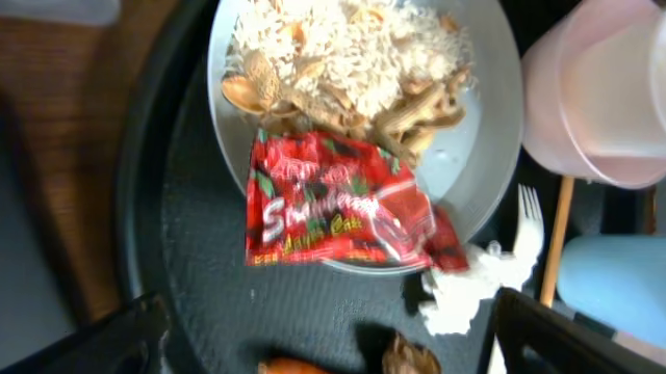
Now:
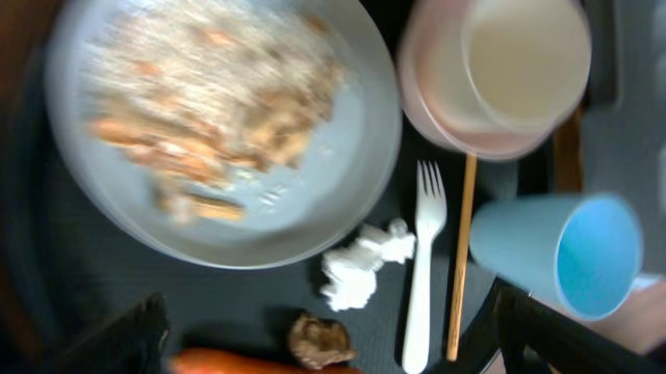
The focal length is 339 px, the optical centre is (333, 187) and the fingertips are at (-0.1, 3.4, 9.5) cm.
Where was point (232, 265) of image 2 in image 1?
[336, 261]
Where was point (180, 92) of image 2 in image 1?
[323, 62]
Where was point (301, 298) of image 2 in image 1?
[394, 315]
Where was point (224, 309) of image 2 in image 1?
[318, 316]
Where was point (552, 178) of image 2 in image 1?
[640, 220]
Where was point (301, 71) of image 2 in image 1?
[436, 64]
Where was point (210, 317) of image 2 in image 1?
[303, 324]
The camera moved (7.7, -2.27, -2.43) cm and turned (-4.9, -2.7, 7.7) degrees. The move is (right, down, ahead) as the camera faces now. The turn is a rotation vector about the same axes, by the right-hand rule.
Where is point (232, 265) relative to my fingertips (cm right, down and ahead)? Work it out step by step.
Same point in image 1: (336, 261)
Lens distortion: small
With the camera's turn undone = (336, 261) rotated by (4.9, 2.7, -7.7) degrees = (360, 229)
Disparity in x = 360 - 232 = 128 px
Pixels from centre = 360 - 333 = 27 px
Depth = (focal length * move right - pixels from centre * move ahead) / disparity = (339 * 7.7 - 27 * (-2.43)) / 128 = (2610.3 - (-65.61)) / 128 = 2675.91 / 128 = 20.9 cm
Right of the camera = (x - centre x) * depth / focal length = (232 - 333) * 20.9 / 339 = -6.2 cm
Down from the camera = (y - centre y) * depth / focal length = (265 - 187) * 20.9 / 339 = 4.8 cm
From the fingertips = (right, down, depth) - fingertips = (-6.2, 4.8, 20.9) - (-0.1, 3.4, 9.5) = (-6.1, 1.4, 11.4) cm
If I closed now, would that point be between the fingertips? no
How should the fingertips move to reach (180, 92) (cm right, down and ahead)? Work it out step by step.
Same point in image 1: (323, 62)
Lens distortion: small
With the camera's turn undone = (323, 62) rotated by (4.9, 2.7, -7.7) degrees = (320, 30)
Disparity in x = 320 - 180 = 140 px
Pixels from centre = 320 - 333 = -13 px
Depth = (focal length * move right - pixels from centre * move ahead) / disparity = (339 * 7.7 - (-13) * (-2.43)) / 140 = (2610.3 - 31.59) / 140 = 2578.71 / 140 = 18.4 cm
Right of the camera = (x - centre x) * depth / focal length = (180 - 333) * 18.4 / 339 = -8.3 cm
Down from the camera = (y - centre y) * depth / focal length = (92 - 187) * 18.4 / 339 = -5.2 cm
From the fingertips = (right, down, depth) - fingertips = (-8.3, -5.2, 18.4) - (-0.1, 3.4, 9.5) = (-8.2, -8.6, 8.9) cm
If I closed now, would that point be between the fingertips? no
